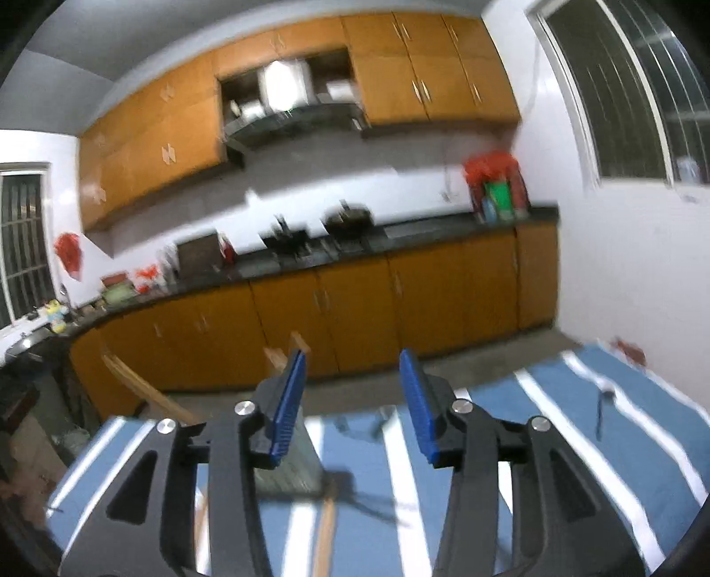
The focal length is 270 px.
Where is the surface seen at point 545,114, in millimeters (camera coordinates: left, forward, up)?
(-1214, 1131, 1105)

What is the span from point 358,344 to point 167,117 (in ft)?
6.745

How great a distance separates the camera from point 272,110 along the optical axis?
4.206 feet

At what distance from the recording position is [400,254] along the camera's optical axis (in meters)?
1.416

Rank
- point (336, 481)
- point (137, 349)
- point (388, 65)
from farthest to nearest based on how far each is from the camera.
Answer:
point (137, 349) > point (388, 65) > point (336, 481)

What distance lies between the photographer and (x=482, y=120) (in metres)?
1.458

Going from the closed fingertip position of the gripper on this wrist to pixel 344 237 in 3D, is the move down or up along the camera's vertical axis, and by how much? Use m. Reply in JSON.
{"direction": "up", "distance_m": 0.352}

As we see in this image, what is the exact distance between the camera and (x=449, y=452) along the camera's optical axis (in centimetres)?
6.7

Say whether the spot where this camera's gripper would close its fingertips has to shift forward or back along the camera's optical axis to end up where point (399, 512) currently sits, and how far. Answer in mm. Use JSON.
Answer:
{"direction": "forward", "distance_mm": 115}

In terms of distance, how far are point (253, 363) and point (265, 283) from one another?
52.3 centimetres

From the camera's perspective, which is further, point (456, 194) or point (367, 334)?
point (456, 194)

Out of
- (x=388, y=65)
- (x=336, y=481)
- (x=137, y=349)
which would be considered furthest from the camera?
(x=137, y=349)

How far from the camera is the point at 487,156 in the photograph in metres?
1.725

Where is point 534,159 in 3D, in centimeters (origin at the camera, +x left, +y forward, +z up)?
(-126.0, 143.8, 90.7)

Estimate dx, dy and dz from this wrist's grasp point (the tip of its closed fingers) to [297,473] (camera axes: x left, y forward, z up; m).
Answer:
(0.069, 0.145, -0.189)

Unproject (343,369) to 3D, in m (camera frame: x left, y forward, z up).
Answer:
(0.060, 1.592, -0.484)

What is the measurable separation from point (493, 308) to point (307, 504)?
1559 millimetres

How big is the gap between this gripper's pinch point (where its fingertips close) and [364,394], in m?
1.445

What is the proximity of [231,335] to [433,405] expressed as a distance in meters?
1.629

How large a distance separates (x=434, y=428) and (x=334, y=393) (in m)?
1.567

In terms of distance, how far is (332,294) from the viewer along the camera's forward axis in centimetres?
145.9

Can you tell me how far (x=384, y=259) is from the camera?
1422mm

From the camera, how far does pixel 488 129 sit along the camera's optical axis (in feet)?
5.406

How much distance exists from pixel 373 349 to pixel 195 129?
1841 millimetres

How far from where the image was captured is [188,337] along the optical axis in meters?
1.500

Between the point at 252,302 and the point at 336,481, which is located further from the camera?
the point at 252,302
